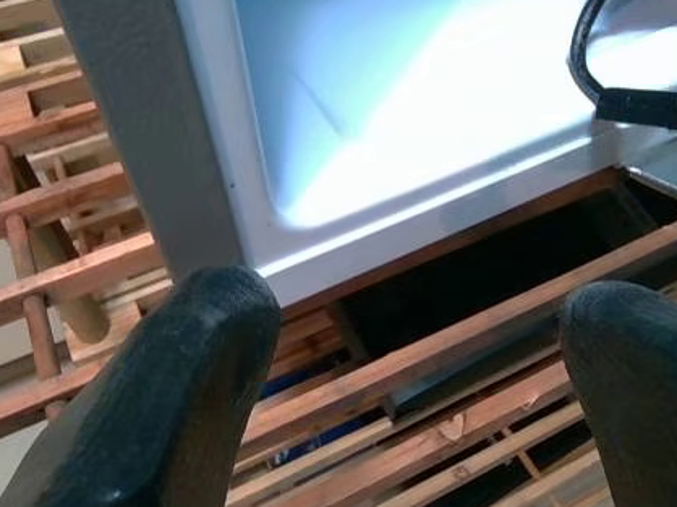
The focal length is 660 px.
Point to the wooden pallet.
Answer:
(36, 175)

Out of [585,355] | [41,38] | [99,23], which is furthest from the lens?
[41,38]

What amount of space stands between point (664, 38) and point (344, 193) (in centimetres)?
14.9

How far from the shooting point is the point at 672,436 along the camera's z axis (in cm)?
7.0

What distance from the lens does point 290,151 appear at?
0.228 meters

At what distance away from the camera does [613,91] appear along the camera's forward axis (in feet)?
0.758

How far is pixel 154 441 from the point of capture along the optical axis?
0.203ft

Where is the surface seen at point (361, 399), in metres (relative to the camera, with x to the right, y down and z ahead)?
(0.008, 0.049, 0.220)

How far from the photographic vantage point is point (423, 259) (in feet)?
0.805

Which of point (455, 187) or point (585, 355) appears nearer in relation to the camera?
point (585, 355)

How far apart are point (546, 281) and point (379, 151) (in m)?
0.086

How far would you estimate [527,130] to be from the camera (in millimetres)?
229

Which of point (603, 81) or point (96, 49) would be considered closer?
point (96, 49)

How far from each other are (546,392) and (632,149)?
10.7cm

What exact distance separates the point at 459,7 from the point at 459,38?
0.022 metres

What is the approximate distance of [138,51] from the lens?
5.40 inches

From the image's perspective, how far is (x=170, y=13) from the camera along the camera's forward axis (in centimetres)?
13.5

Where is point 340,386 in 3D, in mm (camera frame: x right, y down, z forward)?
(1, 44, 219)
